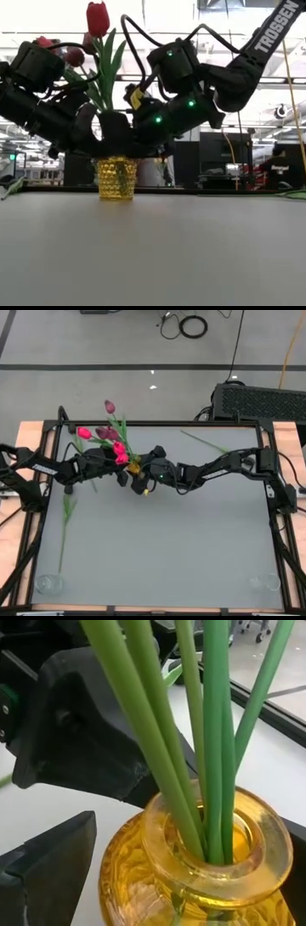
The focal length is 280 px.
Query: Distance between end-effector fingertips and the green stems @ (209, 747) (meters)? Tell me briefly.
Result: About 0.046 m from the green stems @ (209, 747).
